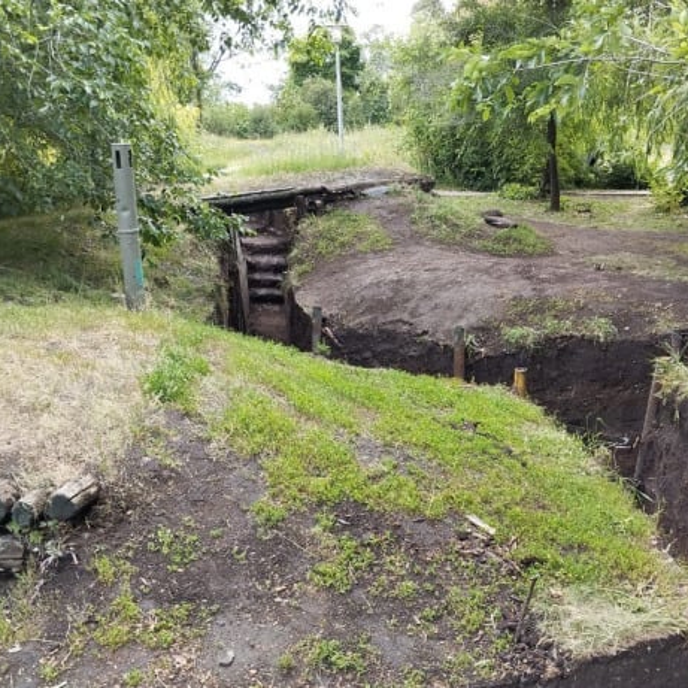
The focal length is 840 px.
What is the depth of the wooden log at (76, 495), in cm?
445.3
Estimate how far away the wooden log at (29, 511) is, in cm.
435.9
